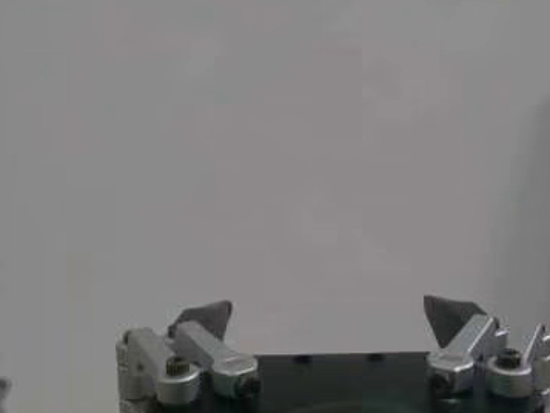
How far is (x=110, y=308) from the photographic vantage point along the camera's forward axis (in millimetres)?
628

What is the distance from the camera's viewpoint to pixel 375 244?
2.050ft

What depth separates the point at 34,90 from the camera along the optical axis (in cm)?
65.3

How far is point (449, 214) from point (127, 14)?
1.581 feet

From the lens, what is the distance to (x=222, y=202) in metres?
0.635

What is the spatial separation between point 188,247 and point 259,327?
0.130 m

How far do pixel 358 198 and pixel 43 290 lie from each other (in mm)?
396

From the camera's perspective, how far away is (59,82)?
0.653 metres

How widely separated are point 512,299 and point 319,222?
0.260 meters

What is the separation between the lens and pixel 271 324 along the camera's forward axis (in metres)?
0.621

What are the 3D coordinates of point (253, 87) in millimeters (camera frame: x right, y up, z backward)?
(-26, 151, -646)

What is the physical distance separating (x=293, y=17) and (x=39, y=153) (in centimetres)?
36.0

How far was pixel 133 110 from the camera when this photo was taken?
0.647 m

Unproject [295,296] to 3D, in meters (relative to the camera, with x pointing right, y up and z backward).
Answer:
(0.025, -0.110, -0.623)

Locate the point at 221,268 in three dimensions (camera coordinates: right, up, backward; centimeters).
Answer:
(-6.5, -7.6, -62.8)

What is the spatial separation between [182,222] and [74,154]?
0.517ft

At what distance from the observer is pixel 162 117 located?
0.645m

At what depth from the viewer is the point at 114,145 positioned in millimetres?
644
